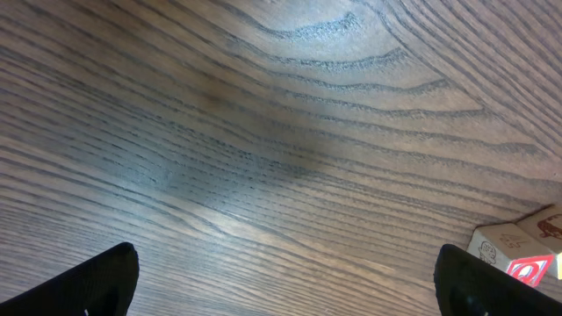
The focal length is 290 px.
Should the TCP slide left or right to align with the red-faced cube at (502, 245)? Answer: The side of the gripper that the red-faced cube at (502, 245) is on is the right.
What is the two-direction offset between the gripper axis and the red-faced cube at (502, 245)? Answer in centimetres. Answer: To line the gripper up with the red-faced cube at (502, 245) in its own frame, it should move 14.4 cm to the right and 5.9 cm down.
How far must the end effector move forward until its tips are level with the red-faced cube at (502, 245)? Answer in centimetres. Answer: In the pointing direction, the distance still to close between the jaws and the red-faced cube at (502, 245) is 6.9 cm.
